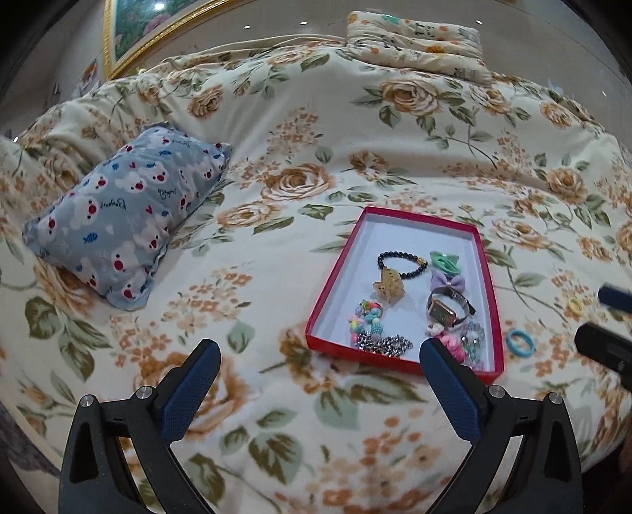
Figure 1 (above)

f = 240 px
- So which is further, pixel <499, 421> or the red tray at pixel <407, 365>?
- The red tray at pixel <407, 365>.
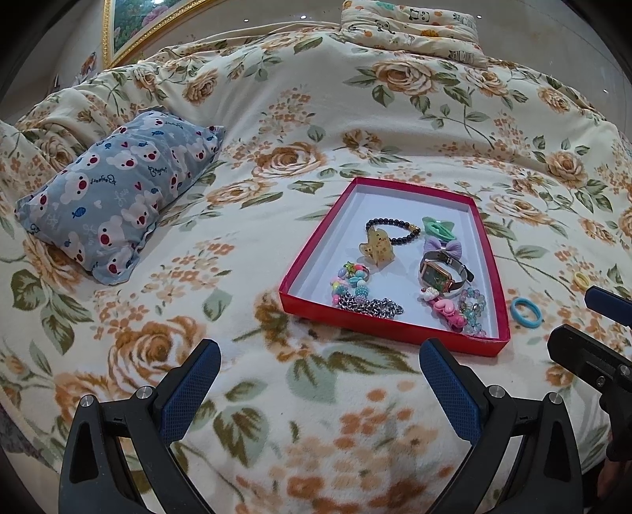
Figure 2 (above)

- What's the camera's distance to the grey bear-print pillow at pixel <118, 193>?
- 13 inches.
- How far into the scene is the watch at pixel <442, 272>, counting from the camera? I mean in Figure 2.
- 9 inches.
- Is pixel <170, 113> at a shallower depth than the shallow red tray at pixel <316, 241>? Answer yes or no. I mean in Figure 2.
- No.
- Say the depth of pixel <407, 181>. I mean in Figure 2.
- 18 inches.
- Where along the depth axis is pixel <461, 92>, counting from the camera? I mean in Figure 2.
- 18 inches.
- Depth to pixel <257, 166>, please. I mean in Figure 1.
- 24 inches.
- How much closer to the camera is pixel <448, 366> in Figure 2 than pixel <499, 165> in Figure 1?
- 17 inches.
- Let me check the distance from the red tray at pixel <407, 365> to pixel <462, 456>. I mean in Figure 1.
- 4 inches.
